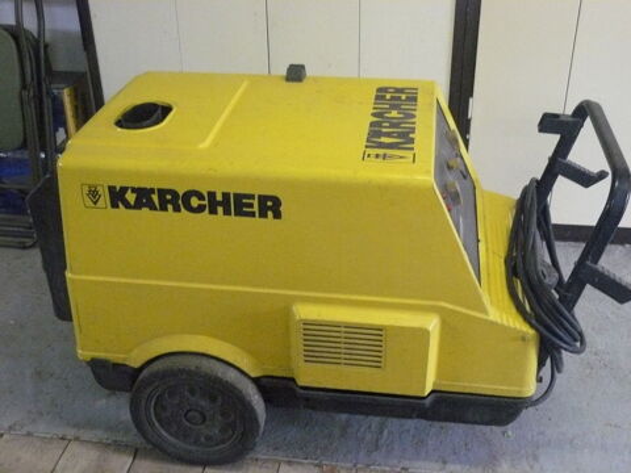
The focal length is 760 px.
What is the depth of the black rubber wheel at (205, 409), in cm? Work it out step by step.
Edges: (129, 409), (265, 409)
True size ≈ 31.7 cm
Size in the image = 265 - 129 = 136 px
Depth = focal length · true size / size in the image = 760 · 31.7 / 136 = 177.1 cm
